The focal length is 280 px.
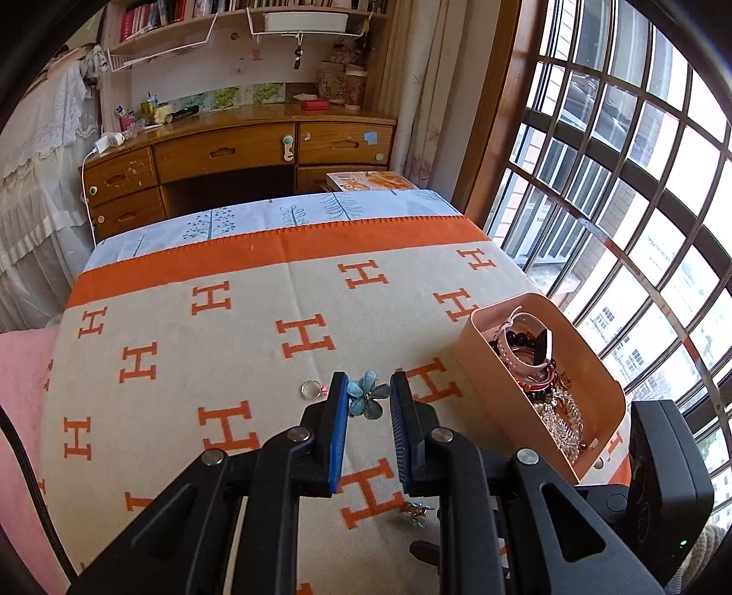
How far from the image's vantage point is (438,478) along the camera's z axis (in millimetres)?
65

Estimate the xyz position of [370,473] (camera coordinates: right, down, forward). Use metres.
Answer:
(0.004, 0.117, 0.179)

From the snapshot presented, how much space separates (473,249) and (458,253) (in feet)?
0.113

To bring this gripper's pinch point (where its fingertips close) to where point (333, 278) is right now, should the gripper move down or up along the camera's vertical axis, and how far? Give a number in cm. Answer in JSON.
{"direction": "up", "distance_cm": 7.1}

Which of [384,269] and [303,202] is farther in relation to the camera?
[303,202]

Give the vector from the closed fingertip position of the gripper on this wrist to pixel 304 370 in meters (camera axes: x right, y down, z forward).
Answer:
(-0.051, 0.016, 0.099)

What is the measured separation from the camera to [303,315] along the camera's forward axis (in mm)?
269

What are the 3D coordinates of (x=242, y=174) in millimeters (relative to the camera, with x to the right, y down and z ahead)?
(-417, -464, 816)

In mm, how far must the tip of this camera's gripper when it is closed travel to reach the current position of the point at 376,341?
130

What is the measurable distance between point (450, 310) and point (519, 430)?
15.0cm

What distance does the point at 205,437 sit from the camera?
176 mm

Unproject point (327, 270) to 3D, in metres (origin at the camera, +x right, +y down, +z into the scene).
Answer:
(-0.042, -0.045, 0.318)

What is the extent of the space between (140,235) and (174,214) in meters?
0.645

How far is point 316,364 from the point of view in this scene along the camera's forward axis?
0.774ft

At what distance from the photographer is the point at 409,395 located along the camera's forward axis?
10.0 cm

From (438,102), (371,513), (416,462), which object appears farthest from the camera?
(438,102)

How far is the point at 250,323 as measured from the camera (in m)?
0.255

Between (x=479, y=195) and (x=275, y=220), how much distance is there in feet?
2.299

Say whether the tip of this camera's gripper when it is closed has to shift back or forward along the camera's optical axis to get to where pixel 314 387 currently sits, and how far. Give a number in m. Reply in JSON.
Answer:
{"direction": "forward", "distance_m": 0.090}

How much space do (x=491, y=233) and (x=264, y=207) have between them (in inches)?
32.33

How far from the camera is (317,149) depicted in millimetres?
820

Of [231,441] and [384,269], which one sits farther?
[384,269]

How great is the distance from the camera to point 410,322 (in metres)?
0.281

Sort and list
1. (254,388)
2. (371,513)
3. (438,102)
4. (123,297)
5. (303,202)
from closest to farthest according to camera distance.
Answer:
(371,513) → (254,388) → (123,297) → (303,202) → (438,102)

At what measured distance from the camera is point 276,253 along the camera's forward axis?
0.330 m

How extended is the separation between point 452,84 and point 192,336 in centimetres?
101.2

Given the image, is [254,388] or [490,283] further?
[490,283]
